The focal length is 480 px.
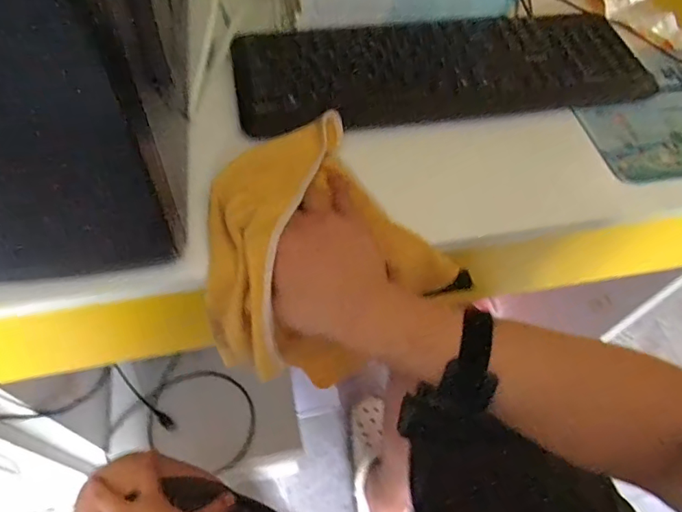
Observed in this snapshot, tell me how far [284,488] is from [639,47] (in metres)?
0.968

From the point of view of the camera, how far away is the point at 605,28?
0.568 metres

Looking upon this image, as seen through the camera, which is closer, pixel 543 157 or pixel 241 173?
pixel 241 173

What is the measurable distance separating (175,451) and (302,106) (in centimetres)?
61.2

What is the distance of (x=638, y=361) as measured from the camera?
1.139 feet

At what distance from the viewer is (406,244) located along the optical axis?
404 mm

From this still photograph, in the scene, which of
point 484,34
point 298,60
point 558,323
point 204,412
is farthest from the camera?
point 558,323

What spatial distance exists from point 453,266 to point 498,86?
223 mm

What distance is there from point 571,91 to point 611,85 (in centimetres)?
4.9

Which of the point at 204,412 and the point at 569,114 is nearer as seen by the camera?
the point at 569,114

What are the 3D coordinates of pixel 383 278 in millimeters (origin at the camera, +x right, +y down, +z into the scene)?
(34, 19, 392)

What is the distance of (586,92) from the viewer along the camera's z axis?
525mm

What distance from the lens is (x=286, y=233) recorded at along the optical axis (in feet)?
1.239

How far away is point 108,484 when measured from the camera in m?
0.494

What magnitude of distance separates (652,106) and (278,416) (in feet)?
2.280

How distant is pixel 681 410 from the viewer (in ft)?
1.086

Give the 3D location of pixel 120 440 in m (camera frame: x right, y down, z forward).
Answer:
(-0.361, 0.301, 0.782)

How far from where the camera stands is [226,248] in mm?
386

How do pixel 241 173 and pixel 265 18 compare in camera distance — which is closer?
pixel 241 173

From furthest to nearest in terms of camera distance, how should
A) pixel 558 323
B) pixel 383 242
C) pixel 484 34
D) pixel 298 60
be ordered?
pixel 558 323, pixel 484 34, pixel 298 60, pixel 383 242

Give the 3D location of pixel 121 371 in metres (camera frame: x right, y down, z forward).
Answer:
(-0.377, 0.199, 0.822)

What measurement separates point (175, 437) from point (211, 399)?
0.083m

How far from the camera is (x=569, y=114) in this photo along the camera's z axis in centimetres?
51.7
